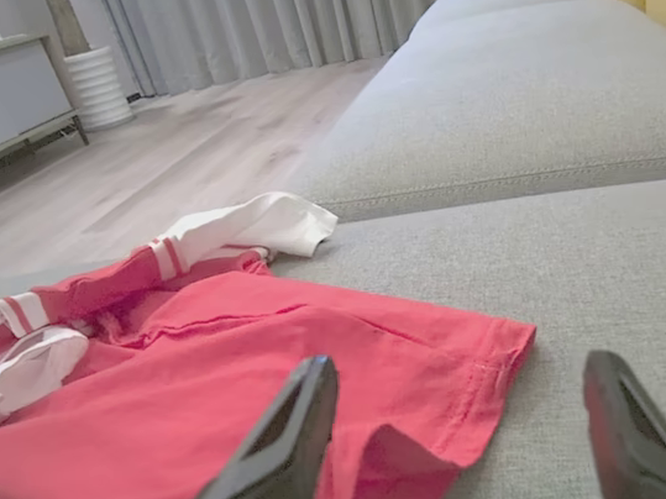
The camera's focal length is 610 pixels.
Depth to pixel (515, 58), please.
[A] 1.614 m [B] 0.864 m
B

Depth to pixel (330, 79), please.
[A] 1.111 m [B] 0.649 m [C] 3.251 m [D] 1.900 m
C

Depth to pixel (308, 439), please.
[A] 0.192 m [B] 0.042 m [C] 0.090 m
C

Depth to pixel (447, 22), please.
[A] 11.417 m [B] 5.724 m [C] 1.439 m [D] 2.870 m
C

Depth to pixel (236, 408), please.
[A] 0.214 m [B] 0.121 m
A

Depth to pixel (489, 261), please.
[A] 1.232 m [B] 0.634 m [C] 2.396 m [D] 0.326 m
D

